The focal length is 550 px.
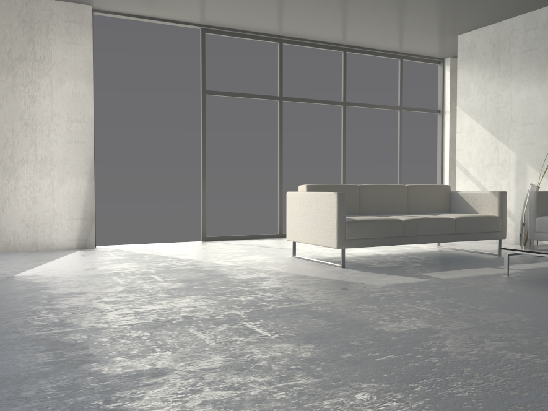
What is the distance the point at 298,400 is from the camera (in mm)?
1591

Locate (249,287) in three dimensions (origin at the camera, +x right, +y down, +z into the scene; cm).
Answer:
(-15, 51, 342)

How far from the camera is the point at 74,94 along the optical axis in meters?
5.54

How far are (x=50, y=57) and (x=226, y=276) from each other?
10.4 ft

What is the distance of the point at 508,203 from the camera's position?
622 cm

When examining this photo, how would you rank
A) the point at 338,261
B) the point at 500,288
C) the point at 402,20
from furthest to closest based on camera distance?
the point at 402,20
the point at 338,261
the point at 500,288

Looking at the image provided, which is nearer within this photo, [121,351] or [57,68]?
[121,351]

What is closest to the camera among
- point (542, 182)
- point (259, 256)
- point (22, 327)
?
point (22, 327)

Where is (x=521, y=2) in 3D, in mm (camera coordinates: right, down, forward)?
(2502, -2054, 5655)

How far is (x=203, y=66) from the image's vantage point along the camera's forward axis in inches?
250

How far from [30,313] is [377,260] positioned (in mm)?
2913

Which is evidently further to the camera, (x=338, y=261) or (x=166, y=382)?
(x=338, y=261)

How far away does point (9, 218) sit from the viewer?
529 cm

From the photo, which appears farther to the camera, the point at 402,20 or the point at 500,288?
the point at 402,20

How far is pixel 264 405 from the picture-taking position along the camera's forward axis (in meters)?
1.55

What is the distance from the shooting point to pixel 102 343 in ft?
7.07

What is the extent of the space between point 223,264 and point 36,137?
8.02ft

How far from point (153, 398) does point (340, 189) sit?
356 cm

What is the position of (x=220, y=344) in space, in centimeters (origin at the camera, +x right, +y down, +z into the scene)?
(-21, 55, 216)

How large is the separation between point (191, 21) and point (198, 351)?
4906 mm

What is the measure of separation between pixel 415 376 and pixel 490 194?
376 centimetres

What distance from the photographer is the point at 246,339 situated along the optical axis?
2232 mm

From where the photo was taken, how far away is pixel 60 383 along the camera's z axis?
67.4 inches
